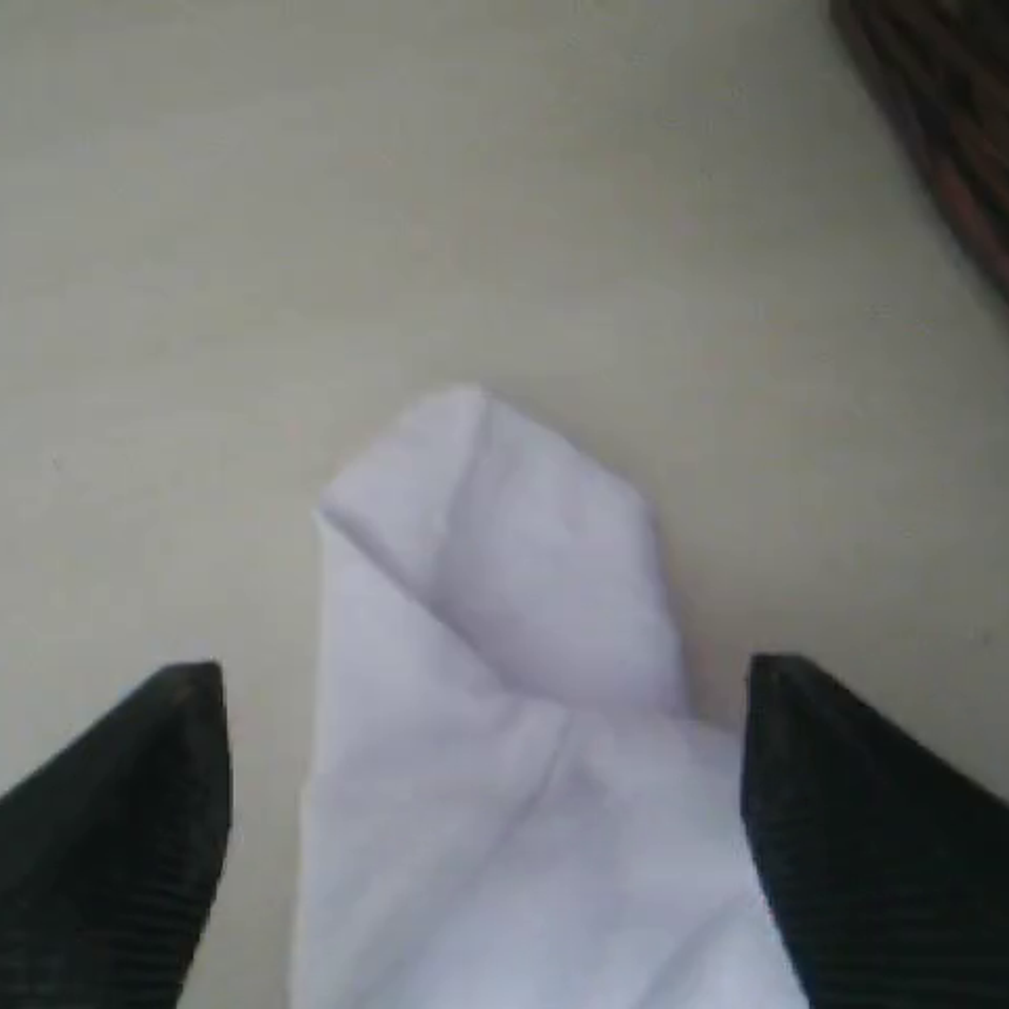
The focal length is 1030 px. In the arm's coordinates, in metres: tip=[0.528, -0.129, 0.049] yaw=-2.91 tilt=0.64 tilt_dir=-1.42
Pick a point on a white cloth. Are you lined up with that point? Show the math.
White cloth: pixel (524, 839)
Where the gripper would land if lowered vertically: (459, 739)
Gap right in the image ≈ 0.011 m
Gap up in the image ≈ -0.017 m
Image right, in the arm's axes = (cos(yaw), sin(yaw)) = (cos(-2.91), sin(-2.91)) = (-0.973, -0.230)
Image up, in the arm's axes = (-sin(yaw), cos(yaw)) = (0.230, -0.973)
Move = gap right * image right + gap up * image up = 0.011 * (-0.973, -0.230) + (-0.017) * (0.230, -0.973) = (-0.015, 0.014) m
Goal = tip + move = (0.528, -0.129) + (-0.015, 0.014) = (0.513, -0.115) m
Distance to move = sqrt((-0.015)^2 + 0.014^2) = 0.021 m
Lined up (within 0.02 m)? 0.021 >= 0.02, so no
